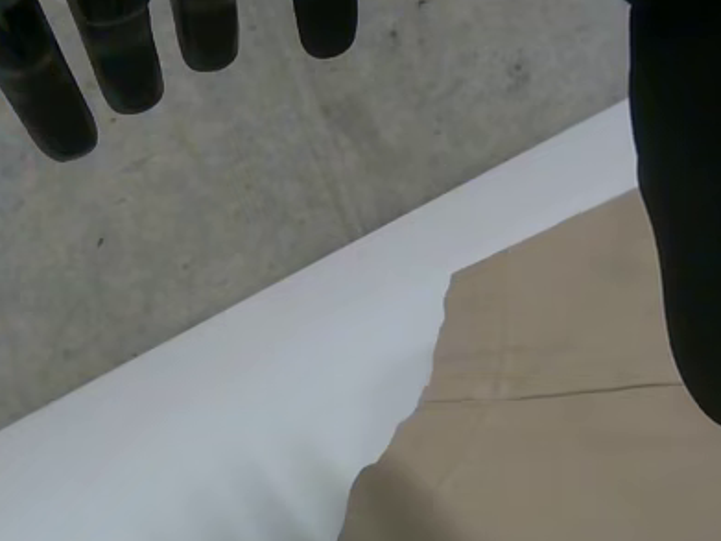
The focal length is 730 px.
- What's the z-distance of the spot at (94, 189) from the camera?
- 22.8 in
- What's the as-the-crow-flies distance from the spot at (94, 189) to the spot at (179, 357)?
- 5.9 in
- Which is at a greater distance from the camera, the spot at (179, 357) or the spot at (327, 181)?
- the spot at (327, 181)
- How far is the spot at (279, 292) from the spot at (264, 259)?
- 1.5 in
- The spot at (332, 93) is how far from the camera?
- 25.5 in
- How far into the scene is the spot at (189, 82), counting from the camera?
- 23.5 in
